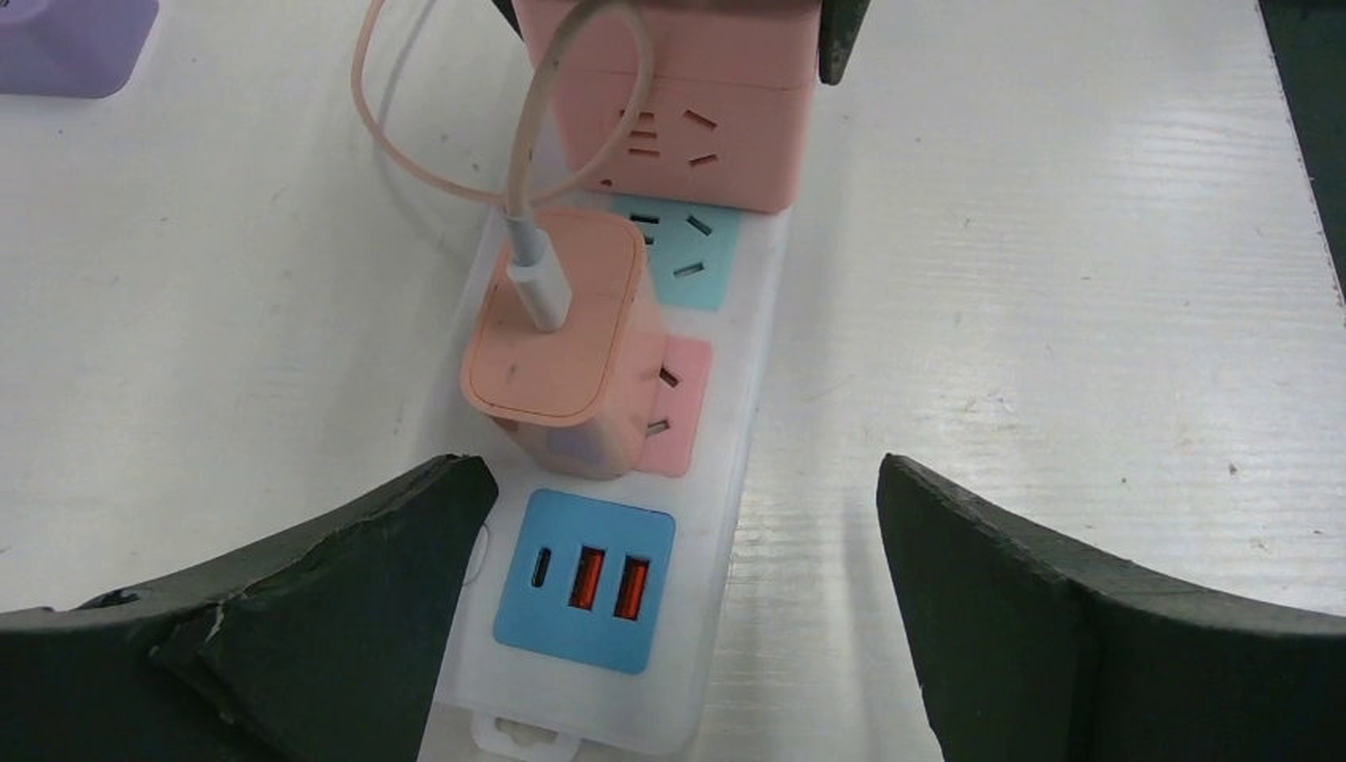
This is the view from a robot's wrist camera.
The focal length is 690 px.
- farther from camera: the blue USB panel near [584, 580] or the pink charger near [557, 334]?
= blue USB panel
